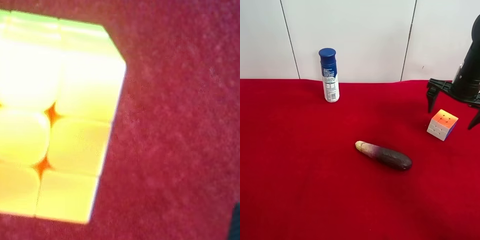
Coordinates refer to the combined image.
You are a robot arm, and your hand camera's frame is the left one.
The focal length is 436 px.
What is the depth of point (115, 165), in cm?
20.4
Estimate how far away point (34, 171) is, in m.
0.14
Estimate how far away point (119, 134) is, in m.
0.20
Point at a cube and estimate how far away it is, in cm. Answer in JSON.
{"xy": [20, 111], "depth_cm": 13.4}
